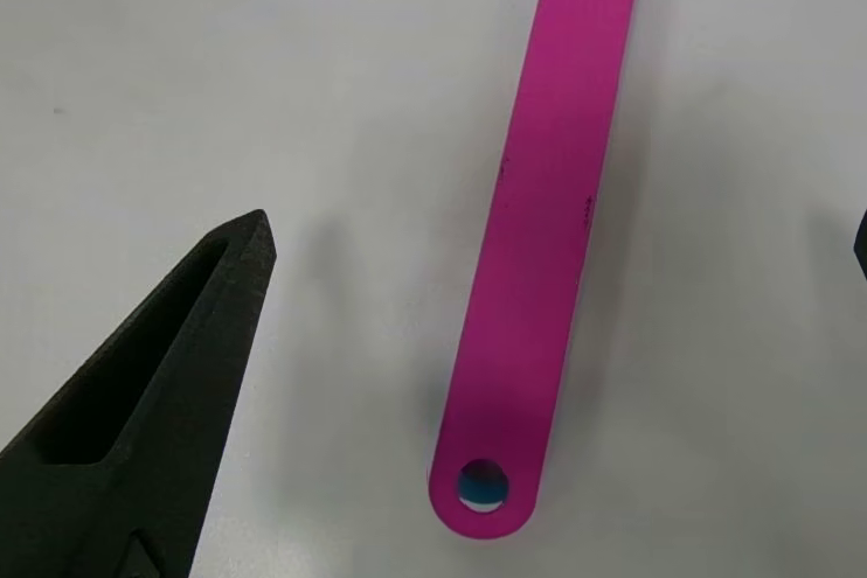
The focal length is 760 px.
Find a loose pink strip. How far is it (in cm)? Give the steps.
Pixel: (536, 220)
Edge pixels: (489, 215), (591, 235)
Apparent size = √((591 - 489)² + (235 - 215)²) = 104 px
Real size ≈ 2.0 cm
Distance = focal length · real size / apparent size = 760 · 2.0 / 104 = 14.6 cm
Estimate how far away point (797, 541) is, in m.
0.149
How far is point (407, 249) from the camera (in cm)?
15.9
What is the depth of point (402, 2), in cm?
17.1
